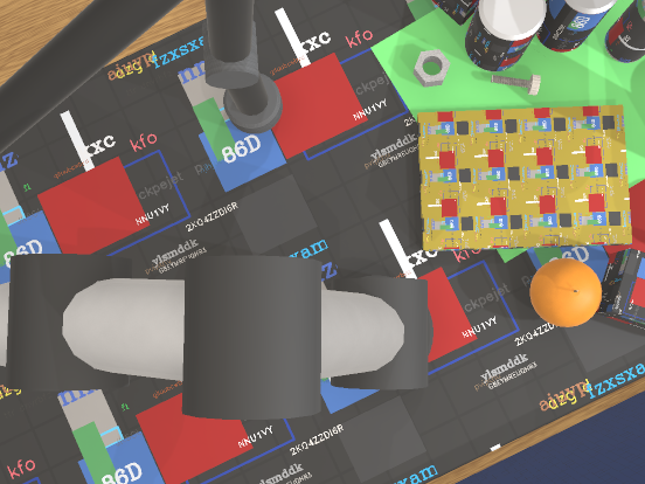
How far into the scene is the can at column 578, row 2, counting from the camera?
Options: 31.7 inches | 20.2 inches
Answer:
31.7 inches
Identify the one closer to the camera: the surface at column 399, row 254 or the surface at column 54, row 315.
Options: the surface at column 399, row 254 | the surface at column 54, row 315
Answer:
the surface at column 54, row 315
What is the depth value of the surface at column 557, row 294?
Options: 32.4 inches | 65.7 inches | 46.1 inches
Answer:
32.4 inches
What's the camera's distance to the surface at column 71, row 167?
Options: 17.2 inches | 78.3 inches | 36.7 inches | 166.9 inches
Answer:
36.7 inches
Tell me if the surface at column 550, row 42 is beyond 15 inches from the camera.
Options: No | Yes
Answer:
Yes
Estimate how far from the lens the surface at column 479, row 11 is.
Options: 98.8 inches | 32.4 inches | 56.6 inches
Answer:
32.4 inches
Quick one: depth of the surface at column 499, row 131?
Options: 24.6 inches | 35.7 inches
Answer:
35.7 inches
